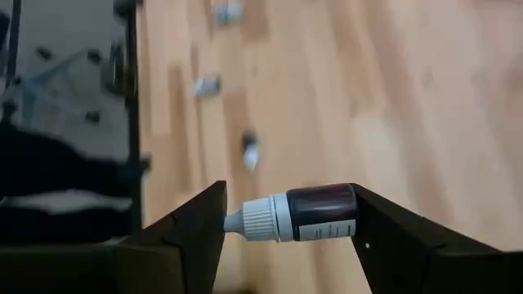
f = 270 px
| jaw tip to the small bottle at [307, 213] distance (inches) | 0.9 |
